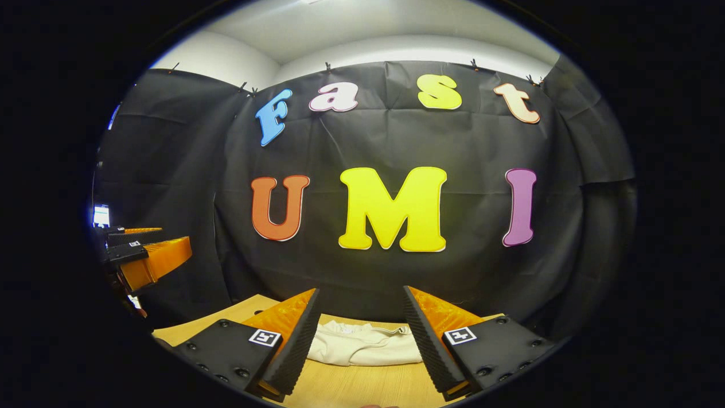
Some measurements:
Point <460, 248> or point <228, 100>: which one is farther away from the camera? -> point <228, 100>
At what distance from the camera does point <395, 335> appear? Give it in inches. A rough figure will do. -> 18
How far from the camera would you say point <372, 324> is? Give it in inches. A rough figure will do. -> 22
